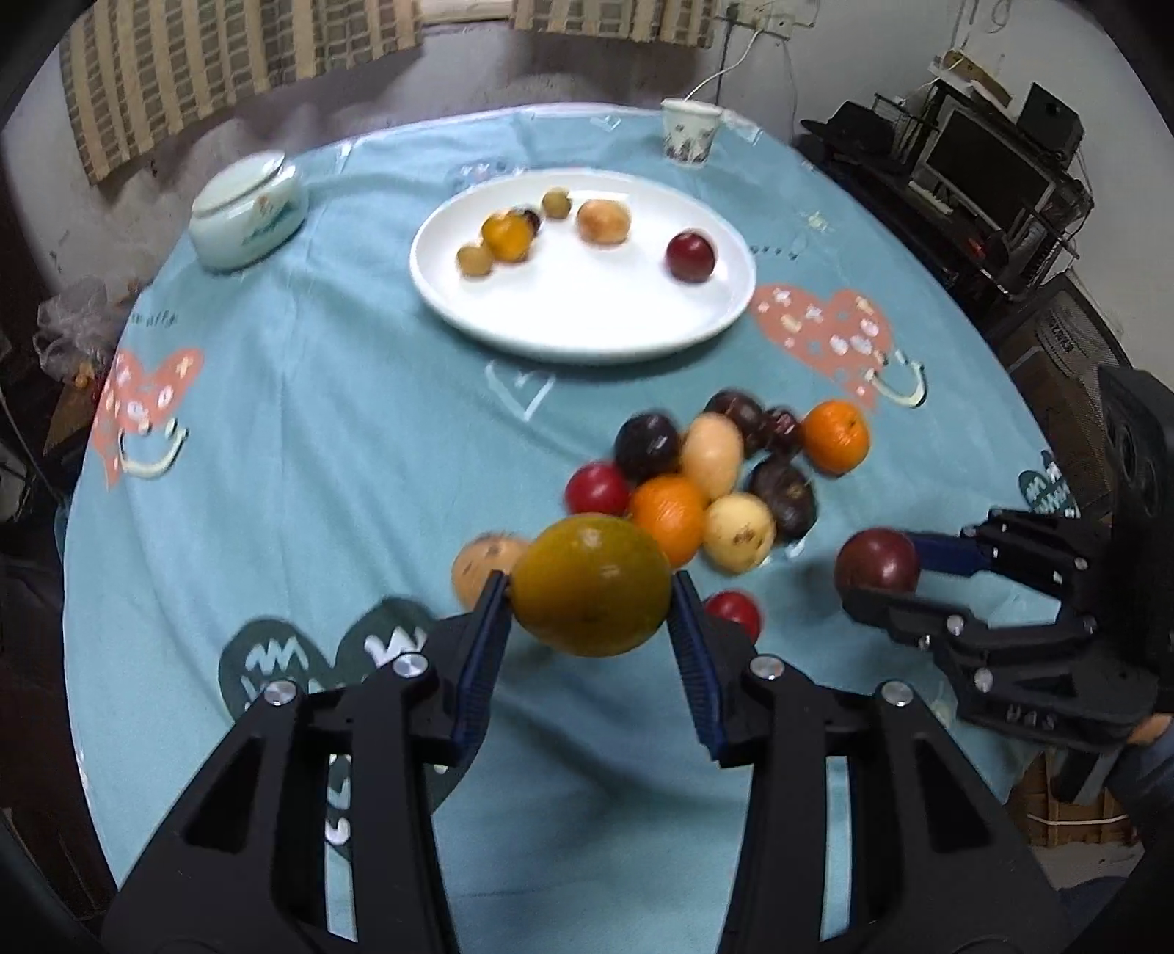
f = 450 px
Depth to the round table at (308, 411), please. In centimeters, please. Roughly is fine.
About 24 cm.
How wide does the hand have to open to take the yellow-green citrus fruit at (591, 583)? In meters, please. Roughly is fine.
I'd say 0.04 m.
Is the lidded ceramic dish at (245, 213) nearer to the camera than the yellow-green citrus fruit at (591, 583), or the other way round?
It's the yellow-green citrus fruit.
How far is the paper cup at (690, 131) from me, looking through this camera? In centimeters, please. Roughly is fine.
The camera is 40 cm from the paper cup at (690, 131).
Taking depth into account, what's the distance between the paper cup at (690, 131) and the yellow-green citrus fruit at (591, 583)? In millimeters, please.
Straight line: 521 mm.
